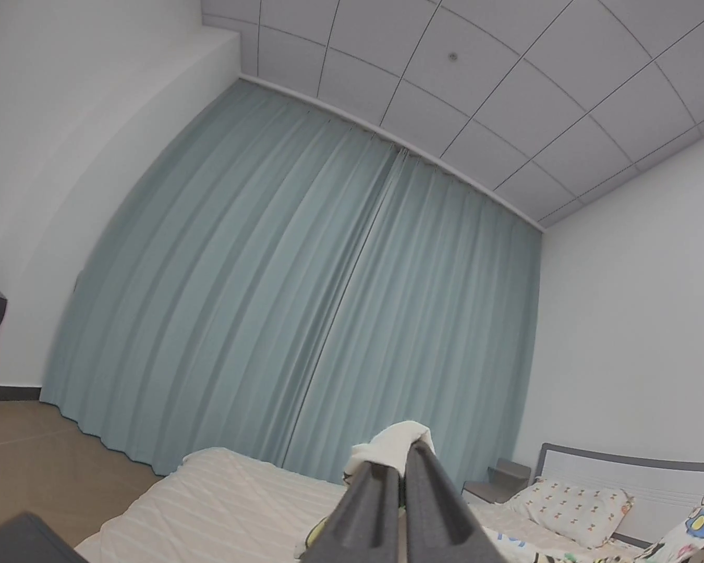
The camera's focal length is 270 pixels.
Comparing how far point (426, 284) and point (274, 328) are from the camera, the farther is point (426, 284).
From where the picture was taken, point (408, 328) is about 1.77 meters away.
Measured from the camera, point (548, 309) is 1.93 meters away.
